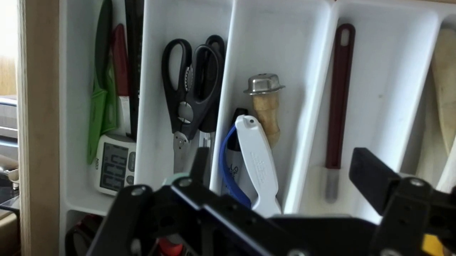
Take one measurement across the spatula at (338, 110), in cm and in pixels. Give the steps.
Actual span ≈ 20.9 cm
Edges: (331, 202), (345, 24)
Apparent span = sqrt((345 - 331)^2 + (202 - 24)^2) = 179 px
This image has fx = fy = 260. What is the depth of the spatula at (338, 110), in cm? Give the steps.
Distance from the camera = focal length * actual span / apparent span = 260 * 20.9 / 179 = 30.4 cm
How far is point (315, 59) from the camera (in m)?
0.273
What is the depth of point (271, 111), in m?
0.286
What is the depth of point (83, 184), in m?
0.344
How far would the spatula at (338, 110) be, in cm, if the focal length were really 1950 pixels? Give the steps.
Distance from the camera = focal length * actual span / apparent span = 1950 * 20.9 / 179 = 227.7 cm
